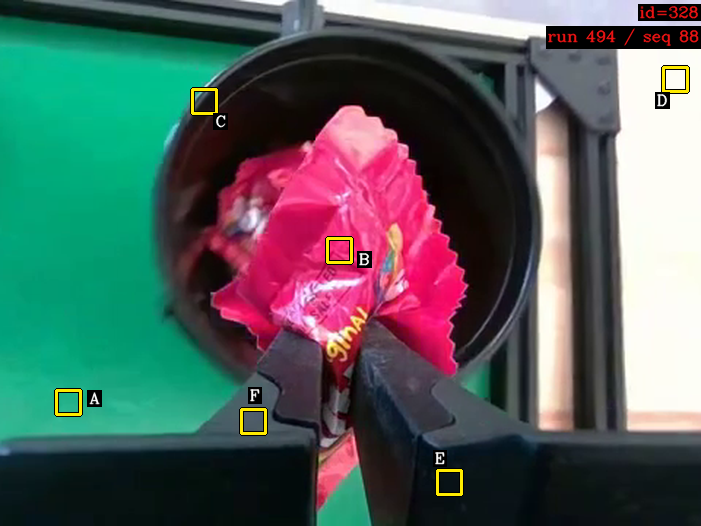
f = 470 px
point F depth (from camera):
6.1 centimeters
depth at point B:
9.5 centimeters
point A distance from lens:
24.9 centimeters
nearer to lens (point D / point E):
Point E
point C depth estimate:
16.8 centimeters
